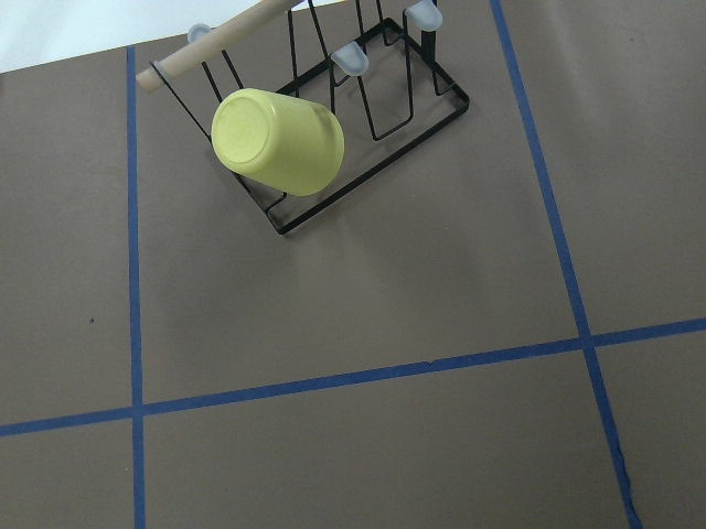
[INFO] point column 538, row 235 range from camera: 18 inches
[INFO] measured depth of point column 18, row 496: 18 inches
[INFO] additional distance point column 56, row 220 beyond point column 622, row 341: 4 inches
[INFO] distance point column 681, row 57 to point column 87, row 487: 27 inches
